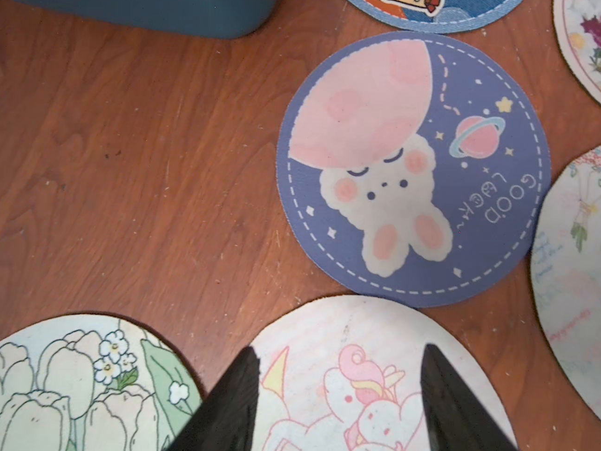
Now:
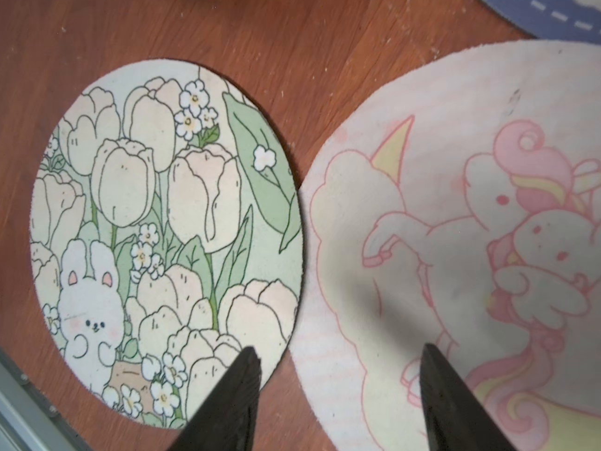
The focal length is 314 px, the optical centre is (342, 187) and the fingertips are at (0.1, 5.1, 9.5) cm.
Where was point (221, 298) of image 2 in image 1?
out of view
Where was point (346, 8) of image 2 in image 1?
[237, 271]
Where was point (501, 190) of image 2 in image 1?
[346, 392]
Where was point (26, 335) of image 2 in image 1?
out of view
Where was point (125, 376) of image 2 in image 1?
out of view
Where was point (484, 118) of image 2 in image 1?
[331, 344]
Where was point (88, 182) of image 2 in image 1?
out of view
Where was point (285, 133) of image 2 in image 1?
[195, 367]
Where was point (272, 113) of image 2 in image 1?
[184, 352]
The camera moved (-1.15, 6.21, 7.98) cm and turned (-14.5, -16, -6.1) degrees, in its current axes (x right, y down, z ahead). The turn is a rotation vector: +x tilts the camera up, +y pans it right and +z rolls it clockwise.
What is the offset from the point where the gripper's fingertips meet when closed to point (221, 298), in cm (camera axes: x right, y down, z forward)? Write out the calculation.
Match in image 1: out of view, so can't triangulate
Estimated depth ≈ 14.9 cm
Right of the camera ≈ -5.8 cm
Down from the camera ≈ 4.9 cm
From the fingertips = (right, down, depth) − fingertips = (-5.8, 4.9, 14.9) − (0.1, 5.1, 9.5) = (-5.9, -0.2, 5.4) cm
Is that point where the fingertips would close? no
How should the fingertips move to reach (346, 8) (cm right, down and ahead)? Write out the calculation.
Match in image 1: (237, 271)
Lens distortion: small, but non-square pixels can throw off triangulation
Estimated depth ≈ 12.9 cm
Right of the camera ≈ 0.1 cm
Down from the camera ≈ -6.8 cm
From the fingertips = (right, down, depth) − fingertips = (0.1, -6.8, 12.9) − (0.1, 5.1, 9.5) = (0.0, -11.9, 3.4) cm
Is that point where the fingertips would close? no
